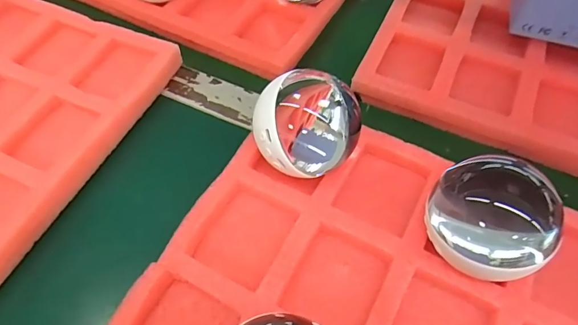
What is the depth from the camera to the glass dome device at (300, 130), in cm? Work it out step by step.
Opposite edges: (306, 68), (306, 178)
Physical size across the line of sight ~ 8.0 cm
Apparent size = 178 - 68 = 110 px
Focal length ~ 420 px
Distance = focal length * physical size / apparent size = 420 * 8.0 / 110 = 30.5 cm
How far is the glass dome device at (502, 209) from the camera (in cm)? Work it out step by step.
Opposite edges: (424, 218), (563, 217)
Physical size across the line of sight ~ 9.0 cm
Apparent size = sqrt((563 - 424)**2 + (218 - 217)**2) = 139 px
Distance = focal length * physical size / apparent size = 420 * 9.0 / 139 = 27.2 cm
